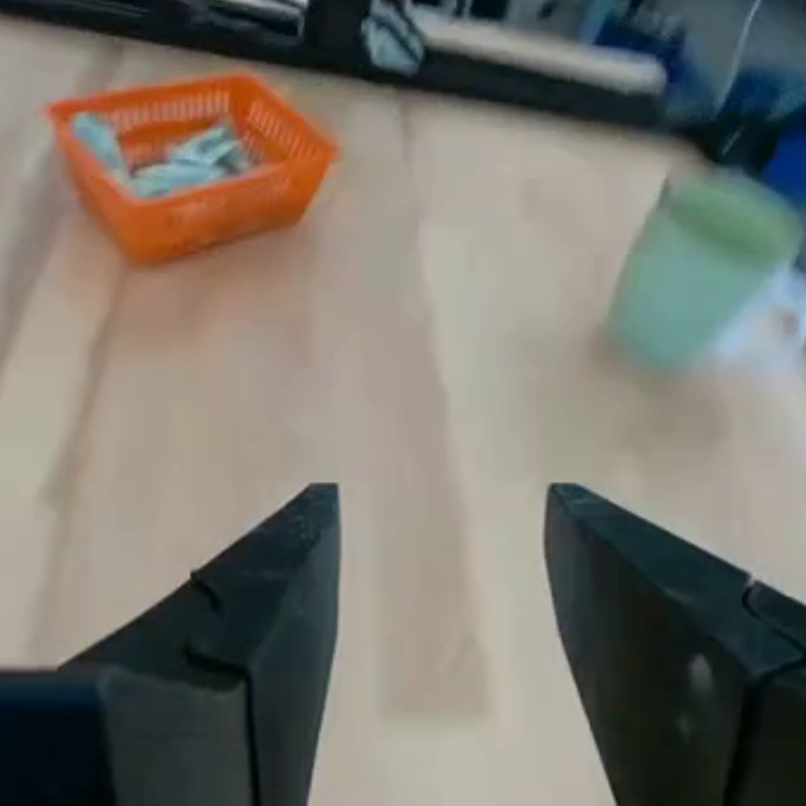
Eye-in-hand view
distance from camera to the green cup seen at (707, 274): 43.2 centimetres.
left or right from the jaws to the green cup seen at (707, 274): Right.
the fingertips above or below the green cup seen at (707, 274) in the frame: Below.
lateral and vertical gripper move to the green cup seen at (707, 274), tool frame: Right by 18.0 centimetres, down by 3.9 centimetres.
